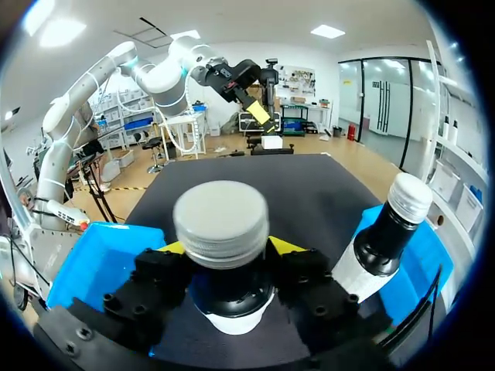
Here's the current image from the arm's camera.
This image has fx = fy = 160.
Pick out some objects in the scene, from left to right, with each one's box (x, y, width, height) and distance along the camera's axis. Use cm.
- white storage bin: [101, 159, 20, 23], 206.1 cm
- white storage bin: [116, 150, 19, 18], 250.3 cm
- blue plastic bin: [125, 117, 28, 13], 335.5 cm
- black stool: [134, 133, 30, 41], 217.8 cm
- white table: [159, 112, 47, 49], 197.4 cm
- blue plastic bin: [193, 105, 14, 7], 283.2 cm
- white box: [261, 135, 22, 14], 242.2 cm
- red fire extinguisher: [347, 124, 9, 17], 343.3 cm

